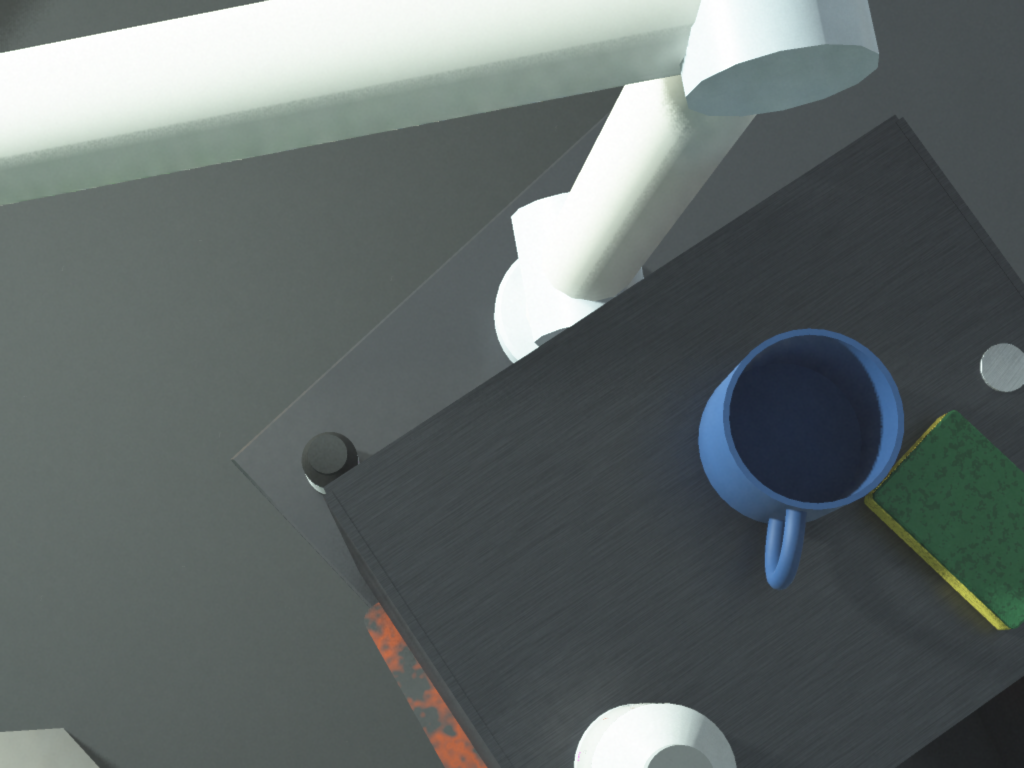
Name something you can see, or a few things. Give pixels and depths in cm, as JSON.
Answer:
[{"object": "coin", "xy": [1003, 367], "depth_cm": 95.1}, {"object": "sponge", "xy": [961, 515], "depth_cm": 91.3}]

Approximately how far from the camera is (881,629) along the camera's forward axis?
92.6 cm

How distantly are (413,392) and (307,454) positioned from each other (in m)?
0.132

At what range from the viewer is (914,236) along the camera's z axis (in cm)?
96.4

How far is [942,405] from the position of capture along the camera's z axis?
3.111 feet

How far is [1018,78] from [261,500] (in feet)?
3.237

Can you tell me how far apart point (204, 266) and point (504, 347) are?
2.481 feet

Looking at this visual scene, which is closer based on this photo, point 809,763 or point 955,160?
point 809,763

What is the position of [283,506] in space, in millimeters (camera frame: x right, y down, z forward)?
(-186, 100, 1471)

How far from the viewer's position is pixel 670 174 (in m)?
1.001

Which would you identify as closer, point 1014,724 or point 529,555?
point 529,555

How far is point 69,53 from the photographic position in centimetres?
81.6

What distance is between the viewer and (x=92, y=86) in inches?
31.76

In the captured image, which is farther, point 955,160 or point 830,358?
point 955,160

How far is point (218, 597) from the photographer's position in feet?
6.808

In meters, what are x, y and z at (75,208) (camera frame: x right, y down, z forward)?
(-0.518, -0.208, 2.147)

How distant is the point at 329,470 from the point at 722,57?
66.6 cm

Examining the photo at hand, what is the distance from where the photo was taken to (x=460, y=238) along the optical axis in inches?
85.17
